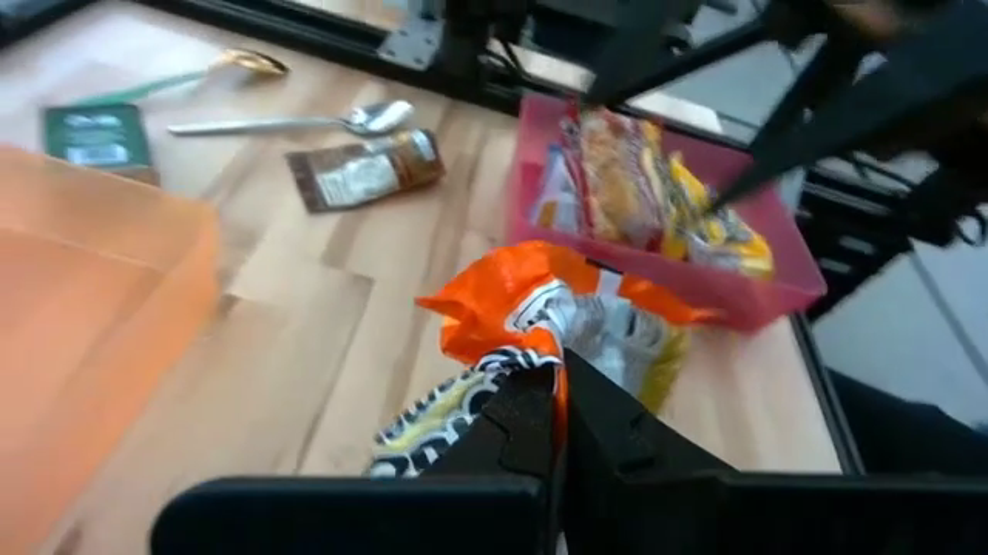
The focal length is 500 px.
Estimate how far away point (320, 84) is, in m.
0.515
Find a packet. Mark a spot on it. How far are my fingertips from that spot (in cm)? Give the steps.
Where the fingertips would meet: at (544, 369), depth ≈ 11.0 cm
Packet: at (351, 174), depth ≈ 42.4 cm
Ahead = object depth - fingertip depth = 42.4 - 11.0 = 31.4 cm
Right of the fingertips ≈ -13.5 cm
Down from the fingertips ≈ -11.0 cm
Total distance = √(ahead² + right² + down²) = √(31.4² + (-13.5)² + (-11.0)²) = 35.9 cm
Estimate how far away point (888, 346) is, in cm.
189.6
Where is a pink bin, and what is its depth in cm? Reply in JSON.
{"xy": [752, 301], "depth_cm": 38.5}
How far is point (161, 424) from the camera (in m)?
0.267
